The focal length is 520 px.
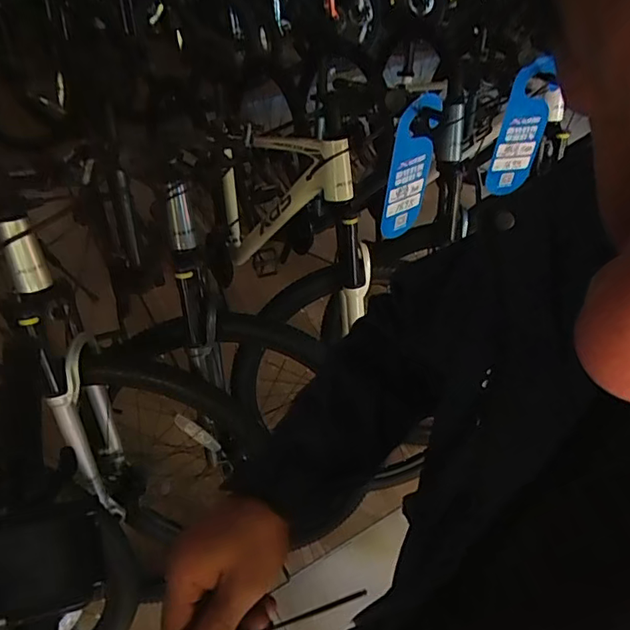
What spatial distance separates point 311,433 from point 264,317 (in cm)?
68.7

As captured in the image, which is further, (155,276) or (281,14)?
(281,14)

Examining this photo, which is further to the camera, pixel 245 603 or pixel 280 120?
pixel 280 120

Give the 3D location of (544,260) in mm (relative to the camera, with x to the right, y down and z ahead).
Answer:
(118, -28, 265)

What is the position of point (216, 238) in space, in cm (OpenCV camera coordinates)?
(-30.4, -23.4, 158.6)

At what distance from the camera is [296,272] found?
1826 millimetres

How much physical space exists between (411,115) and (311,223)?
0.903 meters

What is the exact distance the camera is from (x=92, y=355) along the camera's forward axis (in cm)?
96.7

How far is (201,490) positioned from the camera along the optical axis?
114.8 cm

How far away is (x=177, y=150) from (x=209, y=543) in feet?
1.670

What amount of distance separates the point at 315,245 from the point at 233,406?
83.9 cm

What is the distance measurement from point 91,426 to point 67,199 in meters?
0.506

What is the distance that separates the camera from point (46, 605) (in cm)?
29.7

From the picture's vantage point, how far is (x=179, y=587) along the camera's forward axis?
37.3 cm

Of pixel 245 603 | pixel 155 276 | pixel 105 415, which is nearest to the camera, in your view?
pixel 245 603

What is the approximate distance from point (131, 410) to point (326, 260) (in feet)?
3.059

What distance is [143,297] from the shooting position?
1.547 m

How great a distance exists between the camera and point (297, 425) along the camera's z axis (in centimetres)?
43.1

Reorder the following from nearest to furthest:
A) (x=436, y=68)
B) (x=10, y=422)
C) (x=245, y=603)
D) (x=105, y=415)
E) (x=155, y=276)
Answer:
(x=245, y=603) → (x=10, y=422) → (x=105, y=415) → (x=155, y=276) → (x=436, y=68)

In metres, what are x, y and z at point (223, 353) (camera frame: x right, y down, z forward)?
(-0.190, 0.079, 1.071)

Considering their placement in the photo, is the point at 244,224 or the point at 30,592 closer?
the point at 30,592

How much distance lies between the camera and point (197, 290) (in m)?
1.068

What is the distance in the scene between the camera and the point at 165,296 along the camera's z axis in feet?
5.298
